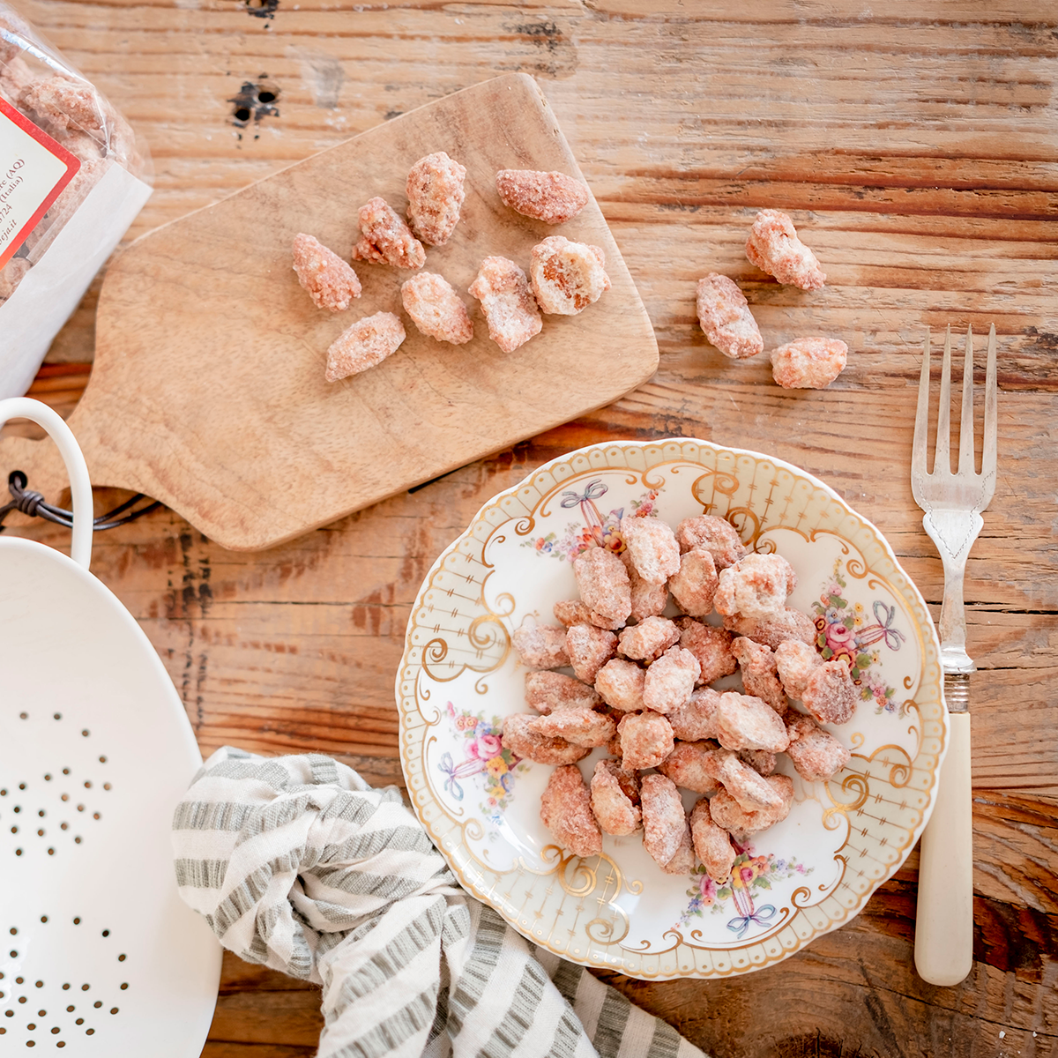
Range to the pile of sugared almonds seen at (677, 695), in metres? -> 0.321
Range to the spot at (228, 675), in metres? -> 0.368
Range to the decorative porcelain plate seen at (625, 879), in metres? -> 0.342
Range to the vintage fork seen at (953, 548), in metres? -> 0.340
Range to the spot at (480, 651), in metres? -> 0.347
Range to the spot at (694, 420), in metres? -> 0.356
